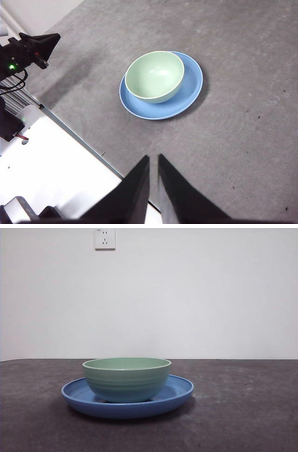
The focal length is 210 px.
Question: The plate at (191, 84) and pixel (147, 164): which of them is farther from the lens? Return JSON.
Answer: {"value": "plate at (191, 84)"}

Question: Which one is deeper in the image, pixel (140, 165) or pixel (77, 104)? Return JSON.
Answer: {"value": "pixel (77, 104)"}

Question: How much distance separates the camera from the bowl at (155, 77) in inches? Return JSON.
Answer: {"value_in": 20.2}

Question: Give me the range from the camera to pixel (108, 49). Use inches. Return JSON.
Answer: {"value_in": 25.1}

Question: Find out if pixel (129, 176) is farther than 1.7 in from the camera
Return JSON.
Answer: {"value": true}

